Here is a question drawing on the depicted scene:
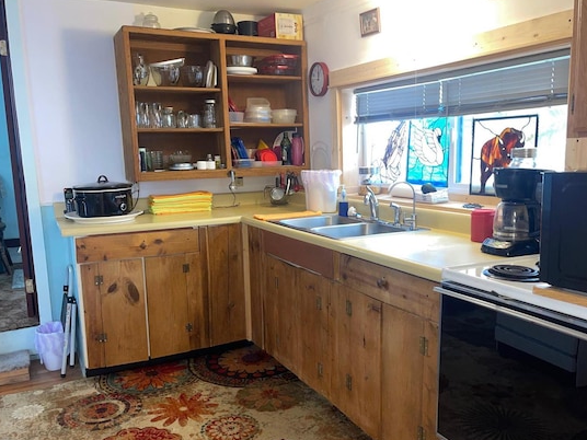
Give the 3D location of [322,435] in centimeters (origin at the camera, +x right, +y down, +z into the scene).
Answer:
(13, 97, 241)

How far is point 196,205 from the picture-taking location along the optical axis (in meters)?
3.55

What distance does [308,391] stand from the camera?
112 inches

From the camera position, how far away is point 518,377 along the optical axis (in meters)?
1.43

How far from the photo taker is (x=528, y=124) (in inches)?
93.1

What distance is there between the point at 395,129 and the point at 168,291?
1634mm

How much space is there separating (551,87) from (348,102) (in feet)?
4.83

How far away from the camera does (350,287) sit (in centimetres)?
225

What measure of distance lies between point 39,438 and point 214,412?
2.57 feet

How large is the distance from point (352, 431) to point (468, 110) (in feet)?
5.27

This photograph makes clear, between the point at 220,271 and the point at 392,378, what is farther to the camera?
the point at 220,271

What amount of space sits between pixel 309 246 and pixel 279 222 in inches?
19.8

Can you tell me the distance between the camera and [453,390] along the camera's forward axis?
1.67 metres

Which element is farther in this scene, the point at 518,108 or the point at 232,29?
the point at 232,29

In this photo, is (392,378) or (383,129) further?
(383,129)

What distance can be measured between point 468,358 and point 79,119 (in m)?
2.84

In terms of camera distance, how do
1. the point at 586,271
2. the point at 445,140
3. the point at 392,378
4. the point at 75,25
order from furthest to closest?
the point at 75,25, the point at 445,140, the point at 392,378, the point at 586,271

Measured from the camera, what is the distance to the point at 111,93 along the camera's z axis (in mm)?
3524

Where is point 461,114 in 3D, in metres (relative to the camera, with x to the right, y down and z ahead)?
(0.82, -0.52, 2.62)

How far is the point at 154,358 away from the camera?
318 cm

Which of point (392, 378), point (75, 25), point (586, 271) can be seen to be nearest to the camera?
point (586, 271)

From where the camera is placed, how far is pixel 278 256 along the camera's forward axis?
2888mm

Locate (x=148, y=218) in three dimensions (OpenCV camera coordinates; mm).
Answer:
(-881, -9, 3327)
